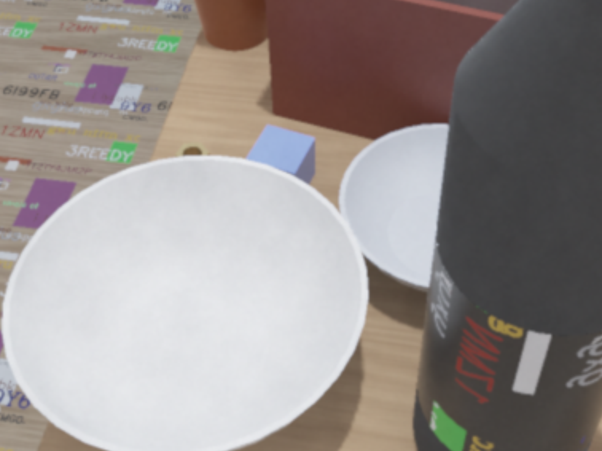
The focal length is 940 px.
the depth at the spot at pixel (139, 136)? Estimated at 186.5 cm.
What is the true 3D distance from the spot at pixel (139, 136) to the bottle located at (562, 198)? I'd say 163.6 cm.
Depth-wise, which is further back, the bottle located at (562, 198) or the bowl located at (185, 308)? The bowl.
